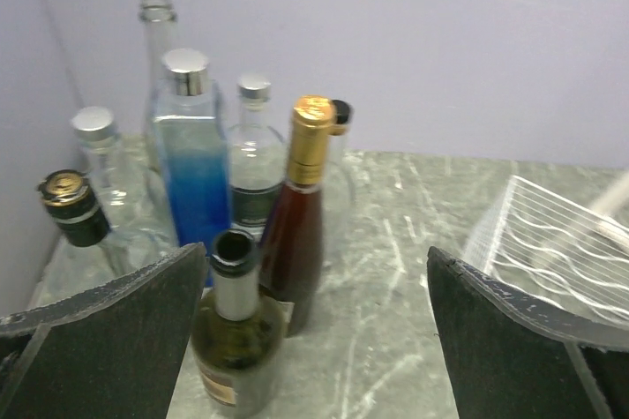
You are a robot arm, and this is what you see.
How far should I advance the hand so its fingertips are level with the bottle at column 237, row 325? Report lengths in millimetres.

22 millimeters

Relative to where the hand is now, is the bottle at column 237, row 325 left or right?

left

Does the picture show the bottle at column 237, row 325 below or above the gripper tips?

below

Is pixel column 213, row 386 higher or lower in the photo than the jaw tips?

lower

